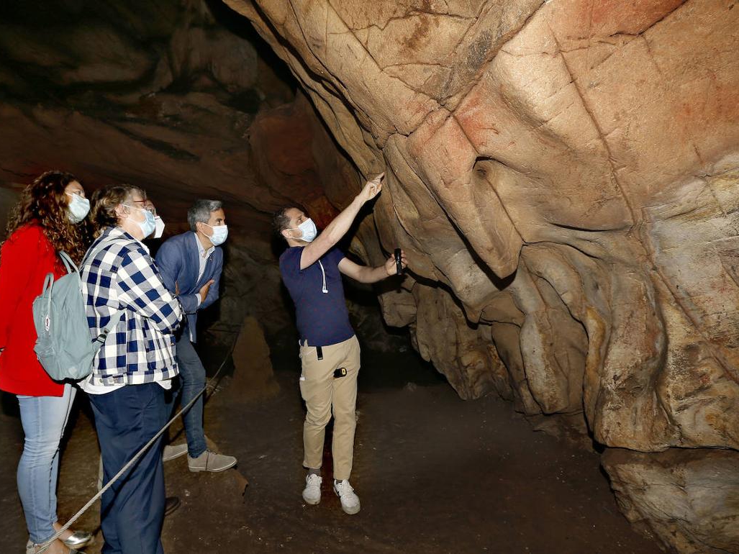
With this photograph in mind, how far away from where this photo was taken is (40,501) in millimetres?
2992

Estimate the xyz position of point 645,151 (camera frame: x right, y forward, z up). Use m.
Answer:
(1.65, 3.14, 0.75)

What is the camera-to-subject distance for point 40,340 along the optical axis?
268 centimetres

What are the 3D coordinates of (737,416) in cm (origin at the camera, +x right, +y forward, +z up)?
(236, 339, -89)

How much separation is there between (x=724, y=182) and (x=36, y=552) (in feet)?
15.0

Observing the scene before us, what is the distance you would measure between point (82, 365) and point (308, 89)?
341cm

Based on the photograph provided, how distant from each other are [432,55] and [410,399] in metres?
4.53

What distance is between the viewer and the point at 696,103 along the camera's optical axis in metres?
2.99

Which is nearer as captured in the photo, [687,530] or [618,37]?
[618,37]

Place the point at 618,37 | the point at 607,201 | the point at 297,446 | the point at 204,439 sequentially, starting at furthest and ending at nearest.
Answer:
the point at 297,446, the point at 204,439, the point at 607,201, the point at 618,37

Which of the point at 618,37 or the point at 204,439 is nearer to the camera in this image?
the point at 618,37

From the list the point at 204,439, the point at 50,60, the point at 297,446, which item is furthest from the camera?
the point at 50,60

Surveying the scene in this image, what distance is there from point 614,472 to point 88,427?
16.2ft

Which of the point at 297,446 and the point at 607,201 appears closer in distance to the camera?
the point at 607,201

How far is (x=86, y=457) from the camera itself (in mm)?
4679

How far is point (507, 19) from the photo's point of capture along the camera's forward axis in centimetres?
286

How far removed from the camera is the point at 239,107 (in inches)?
303

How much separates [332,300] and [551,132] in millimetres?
1863

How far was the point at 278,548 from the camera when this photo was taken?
365cm

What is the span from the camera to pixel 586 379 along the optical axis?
4.24 meters

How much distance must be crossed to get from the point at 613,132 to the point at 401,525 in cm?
307

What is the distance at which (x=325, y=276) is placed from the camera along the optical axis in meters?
3.86

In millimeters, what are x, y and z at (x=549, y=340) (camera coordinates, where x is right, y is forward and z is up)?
(1695, 4939, -601)
